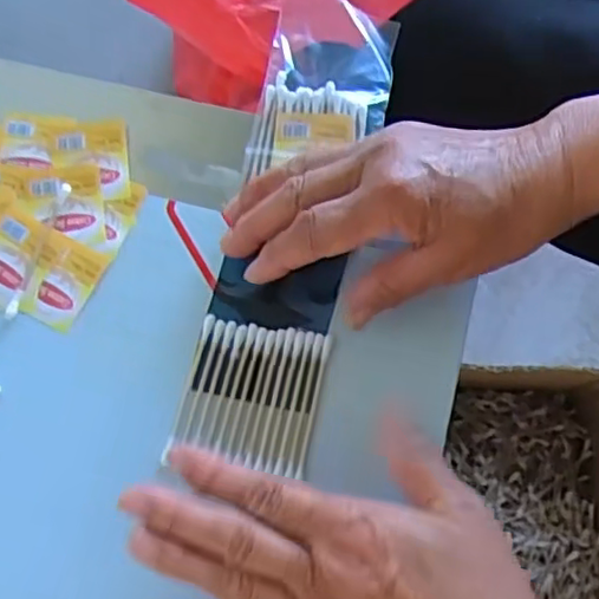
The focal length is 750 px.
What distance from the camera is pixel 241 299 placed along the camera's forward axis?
1.224 feet

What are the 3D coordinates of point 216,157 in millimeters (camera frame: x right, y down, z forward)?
(-43, -74, 393)

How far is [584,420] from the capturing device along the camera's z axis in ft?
2.427

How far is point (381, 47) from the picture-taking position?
0.410 m

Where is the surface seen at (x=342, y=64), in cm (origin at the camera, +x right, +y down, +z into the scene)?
(2.2, -12.3, 39.2)

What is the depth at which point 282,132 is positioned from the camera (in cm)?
38.5

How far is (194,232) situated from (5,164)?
0.347ft

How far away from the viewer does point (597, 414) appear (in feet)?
2.311

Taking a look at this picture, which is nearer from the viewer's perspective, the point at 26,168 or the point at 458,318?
the point at 458,318

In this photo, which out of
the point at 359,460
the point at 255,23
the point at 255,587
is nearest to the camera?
the point at 255,587

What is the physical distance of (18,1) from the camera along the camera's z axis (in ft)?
3.449

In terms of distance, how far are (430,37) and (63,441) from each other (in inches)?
10.58

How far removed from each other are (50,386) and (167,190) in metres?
0.114

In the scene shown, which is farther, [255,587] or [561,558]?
[561,558]

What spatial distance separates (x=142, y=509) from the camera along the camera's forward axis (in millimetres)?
303

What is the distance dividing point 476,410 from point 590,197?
494 mm

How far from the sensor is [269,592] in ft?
0.965

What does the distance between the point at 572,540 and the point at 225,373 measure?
1.542ft

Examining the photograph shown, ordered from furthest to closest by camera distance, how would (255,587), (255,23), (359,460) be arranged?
(255,23) > (359,460) > (255,587)

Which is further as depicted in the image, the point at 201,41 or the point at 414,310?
the point at 201,41

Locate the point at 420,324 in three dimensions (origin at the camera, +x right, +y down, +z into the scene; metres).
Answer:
(0.057, 0.012, 0.351)

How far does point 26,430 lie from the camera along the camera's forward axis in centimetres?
36.1

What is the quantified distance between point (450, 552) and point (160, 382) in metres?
0.161
